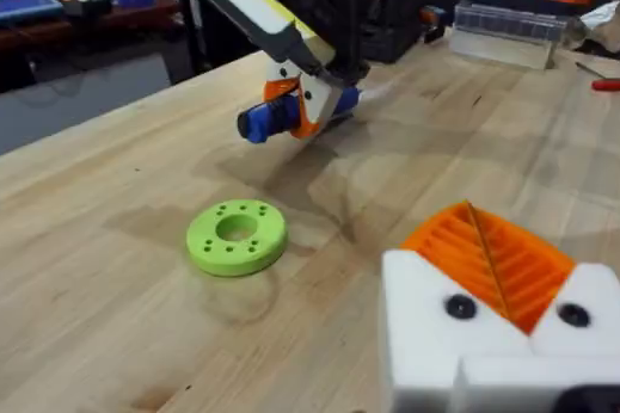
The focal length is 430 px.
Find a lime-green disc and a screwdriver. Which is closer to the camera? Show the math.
Lime-green disc: at (238, 232), depth ≈ 41.5 cm
Screwdriver: at (607, 84), depth ≈ 72.2 cm
Depths: 41.5 < 72.2
Answer: lime-green disc
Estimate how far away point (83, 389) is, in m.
0.29
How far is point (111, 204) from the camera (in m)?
0.45
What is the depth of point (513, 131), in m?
0.61
